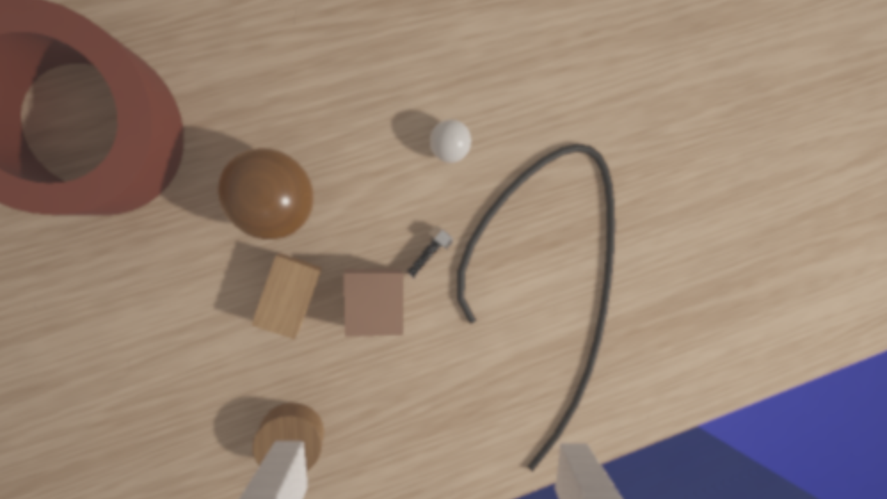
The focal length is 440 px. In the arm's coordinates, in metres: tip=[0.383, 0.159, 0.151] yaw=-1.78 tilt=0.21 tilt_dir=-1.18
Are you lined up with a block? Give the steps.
Block: at (374, 302)
Going straight down, the gripper lands at: (384, 316)
Error right in the image: about -0.007 m
Error up in the image: about 0.010 m
Image right, in the arm's axes = (cos(yaw), sin(yaw)) = (cos(-1.78), sin(-1.78)) = (-0.208, -0.978)
Image up, in the arm's axes = (-sin(yaw), cos(yaw)) = (0.978, -0.208)
Move = error right * image right + error up * image up = -0.007 * (-0.208, -0.978) + 0.010 * (0.978, -0.208) = (0.011, 0.005) m
New position = tip + move = (0.383, 0.159) + (0.011, 0.005) = (0.394, 0.164) m
Distance to move = sqrt(0.011^2 + 0.005^2) = 0.012 m
Lined up (within 0.02 m)? 0.012 < 0.02, so yes
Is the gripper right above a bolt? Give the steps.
Bolt: at (431, 249)
Going straight down, the gripper lands at: (384, 316)
Error right in the image: about 0.036 m
Error up in the image: about 0.044 m
Image right, in the arm's axes = (cos(yaw), sin(yaw)) = (cos(-1.78), sin(-1.78)) = (-0.208, -0.978)
Image up, in the arm's axes = (-sin(yaw), cos(yaw)) = (0.978, -0.208)
Move = error right * image right + error up * image up = 0.036 * (-0.208, -0.978) + 0.044 * (0.978, -0.208) = (0.036, -0.044) m
New position = tip + move = (0.383, 0.159) + (0.036, -0.044) = (0.419, 0.115) m
Distance to move = sqrt(0.036^2 + (-0.044)^2) = 0.057 m
Lined up (within 0.02 m)? 0.057 >= 0.02, so no
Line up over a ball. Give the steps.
Ball: at (265, 194)
Going straight down, the gripper lands at: (384, 316)
Error right in the image: about -0.069 m
Error up in the image: about 0.079 m
Image right, in the arm's axes = (cos(yaw), sin(yaw)) = (cos(-1.78), sin(-1.78)) = (-0.208, -0.978)
Image up, in the arm's axes = (-sin(yaw), cos(yaw)) = (0.978, -0.208)
Move = error right * image right + error up * image up = -0.069 * (-0.208, -0.978) + 0.079 * (0.978, -0.208) = (0.092, 0.051) m
New position = tip + move = (0.383, 0.159) + (0.092, 0.051) = (0.475, 0.210) m
Distance to move = sqrt(0.092^2 + 0.051^2) = 0.105 m
Lined up already (within 0.02 m)? 0.105 >= 0.02, so no
